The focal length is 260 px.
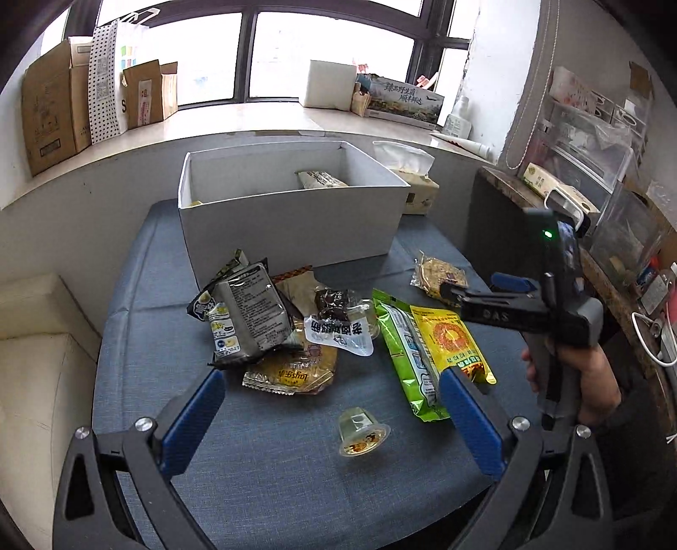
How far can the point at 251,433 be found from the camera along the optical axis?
0.657 feet

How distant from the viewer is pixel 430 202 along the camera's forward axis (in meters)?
0.499

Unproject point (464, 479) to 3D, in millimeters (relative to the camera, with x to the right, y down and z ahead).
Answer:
(131, 186, 186)

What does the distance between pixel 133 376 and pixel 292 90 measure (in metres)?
1.064

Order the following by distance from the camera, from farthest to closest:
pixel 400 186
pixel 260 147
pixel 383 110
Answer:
pixel 383 110
pixel 260 147
pixel 400 186

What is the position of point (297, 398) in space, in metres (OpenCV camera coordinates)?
(-0.035, 0.100, 0.232)

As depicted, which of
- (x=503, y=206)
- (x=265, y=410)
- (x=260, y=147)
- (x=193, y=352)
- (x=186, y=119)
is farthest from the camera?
(x=503, y=206)

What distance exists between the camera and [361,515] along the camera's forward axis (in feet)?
0.527

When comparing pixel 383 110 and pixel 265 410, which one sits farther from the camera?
pixel 383 110

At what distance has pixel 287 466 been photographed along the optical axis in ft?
0.609

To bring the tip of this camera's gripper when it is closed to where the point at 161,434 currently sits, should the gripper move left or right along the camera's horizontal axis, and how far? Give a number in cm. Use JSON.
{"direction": "left", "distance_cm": 5.4}

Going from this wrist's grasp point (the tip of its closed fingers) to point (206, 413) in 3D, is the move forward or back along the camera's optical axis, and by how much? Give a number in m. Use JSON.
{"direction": "back", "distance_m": 0.045}

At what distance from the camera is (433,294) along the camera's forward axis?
0.340 metres

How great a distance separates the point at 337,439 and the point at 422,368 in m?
0.104

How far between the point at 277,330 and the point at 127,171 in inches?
18.78

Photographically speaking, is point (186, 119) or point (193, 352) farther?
point (186, 119)

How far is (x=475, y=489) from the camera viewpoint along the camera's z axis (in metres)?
0.177

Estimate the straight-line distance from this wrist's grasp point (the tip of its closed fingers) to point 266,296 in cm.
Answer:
13.2

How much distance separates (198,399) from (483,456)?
0.102m

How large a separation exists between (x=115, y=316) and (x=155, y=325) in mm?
72

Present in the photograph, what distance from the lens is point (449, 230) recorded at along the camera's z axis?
30.42 inches

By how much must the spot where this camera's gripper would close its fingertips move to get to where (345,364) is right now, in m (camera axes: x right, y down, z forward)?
(0.012, 0.039, 0.135)

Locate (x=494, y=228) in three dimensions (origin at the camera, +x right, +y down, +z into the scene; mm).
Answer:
(611, -246, 834)

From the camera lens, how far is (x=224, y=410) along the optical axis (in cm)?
21.0

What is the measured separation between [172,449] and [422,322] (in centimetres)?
28.7

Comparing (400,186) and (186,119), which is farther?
(186,119)

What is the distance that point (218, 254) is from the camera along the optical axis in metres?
0.269
